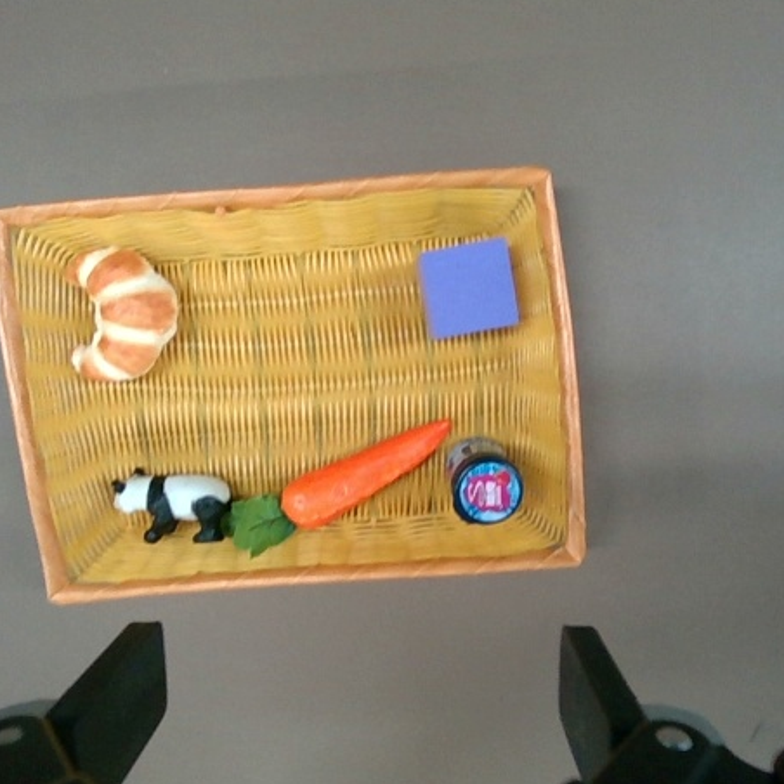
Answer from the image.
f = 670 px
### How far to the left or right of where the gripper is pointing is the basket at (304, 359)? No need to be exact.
Something like 3in to the left.

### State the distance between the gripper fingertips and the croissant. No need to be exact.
15in in a straight line.

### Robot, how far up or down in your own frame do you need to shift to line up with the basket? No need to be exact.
About 3in up.

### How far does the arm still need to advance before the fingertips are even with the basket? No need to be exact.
About 15in along the axis.

